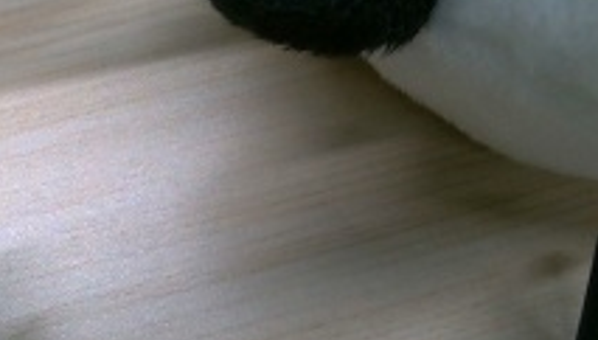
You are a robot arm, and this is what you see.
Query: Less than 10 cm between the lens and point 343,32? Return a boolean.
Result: True
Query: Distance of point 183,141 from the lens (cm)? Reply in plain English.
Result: The camera is 11.5 cm from point 183,141.
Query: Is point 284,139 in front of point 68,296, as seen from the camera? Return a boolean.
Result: False
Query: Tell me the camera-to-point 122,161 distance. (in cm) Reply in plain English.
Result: 11.1 cm, roughly.
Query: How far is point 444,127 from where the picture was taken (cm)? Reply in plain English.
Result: Approximately 12.3 cm.
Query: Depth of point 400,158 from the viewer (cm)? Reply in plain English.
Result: Estimated at 11.9 cm.
